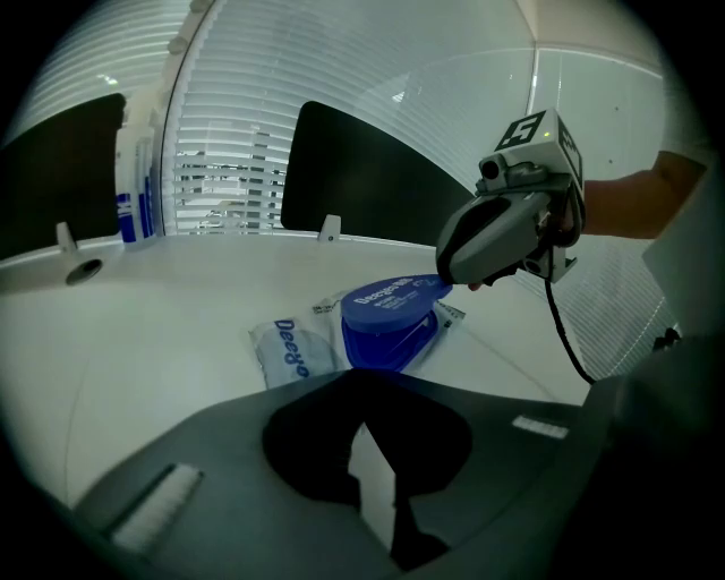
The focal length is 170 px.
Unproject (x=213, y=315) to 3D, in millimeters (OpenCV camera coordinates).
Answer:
(-134, 25, 124)

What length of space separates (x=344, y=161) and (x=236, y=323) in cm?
31.7

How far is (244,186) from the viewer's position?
9.65 inches

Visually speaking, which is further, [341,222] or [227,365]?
[341,222]

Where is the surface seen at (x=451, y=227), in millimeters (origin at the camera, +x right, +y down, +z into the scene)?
(79, -54, 138)

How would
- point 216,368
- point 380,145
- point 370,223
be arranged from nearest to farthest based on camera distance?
point 216,368
point 380,145
point 370,223

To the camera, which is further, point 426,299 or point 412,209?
point 412,209

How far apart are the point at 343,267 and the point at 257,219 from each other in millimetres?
196

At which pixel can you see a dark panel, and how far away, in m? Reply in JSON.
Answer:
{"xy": [369, 182], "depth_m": 0.326}

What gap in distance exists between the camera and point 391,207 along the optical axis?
389mm

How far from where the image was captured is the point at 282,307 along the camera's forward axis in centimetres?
16.3

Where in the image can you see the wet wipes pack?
(283,348)

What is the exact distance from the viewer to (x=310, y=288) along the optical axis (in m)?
0.203

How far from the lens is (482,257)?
0.098 metres

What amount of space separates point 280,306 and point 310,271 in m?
0.084

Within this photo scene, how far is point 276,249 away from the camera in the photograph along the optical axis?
0.260 meters

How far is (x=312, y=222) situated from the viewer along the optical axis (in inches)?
12.53

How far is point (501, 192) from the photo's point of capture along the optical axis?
0.397 feet

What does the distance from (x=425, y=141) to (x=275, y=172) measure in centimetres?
38.8
